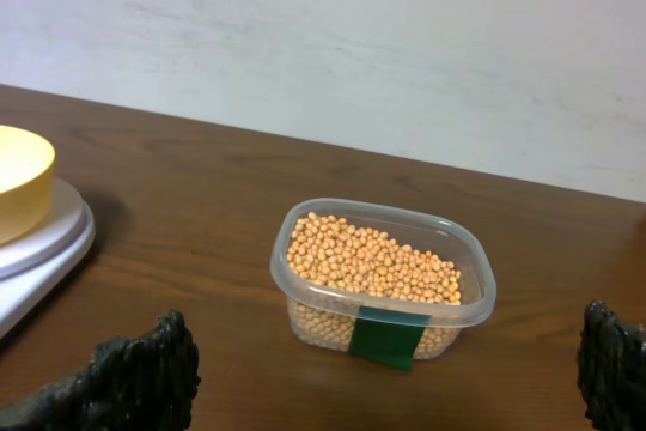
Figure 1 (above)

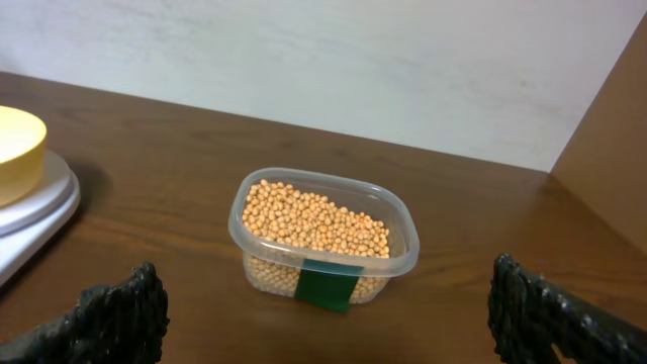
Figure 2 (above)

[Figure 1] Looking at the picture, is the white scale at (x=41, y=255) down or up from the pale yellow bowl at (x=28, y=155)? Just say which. down
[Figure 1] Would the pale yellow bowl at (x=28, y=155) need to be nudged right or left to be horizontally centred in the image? right
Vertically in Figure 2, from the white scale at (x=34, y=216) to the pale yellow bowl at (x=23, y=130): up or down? up
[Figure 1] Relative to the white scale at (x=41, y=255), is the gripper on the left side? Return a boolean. false
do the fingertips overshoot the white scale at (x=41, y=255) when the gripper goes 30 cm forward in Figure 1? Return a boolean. true
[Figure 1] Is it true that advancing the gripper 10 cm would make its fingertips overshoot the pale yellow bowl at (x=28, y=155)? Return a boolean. false
